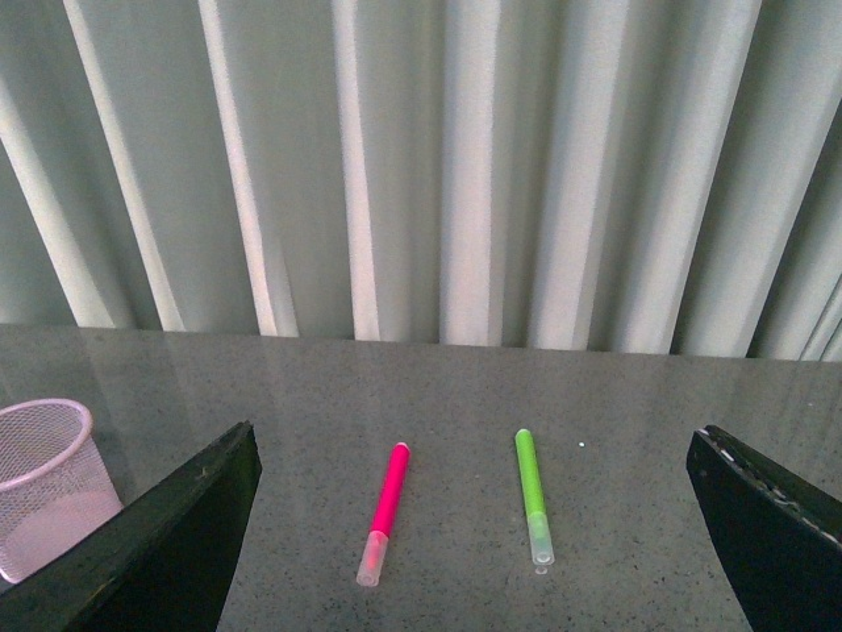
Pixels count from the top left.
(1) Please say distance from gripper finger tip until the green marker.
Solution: My estimate: 362 mm.
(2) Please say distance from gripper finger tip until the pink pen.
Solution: My estimate: 350 mm.
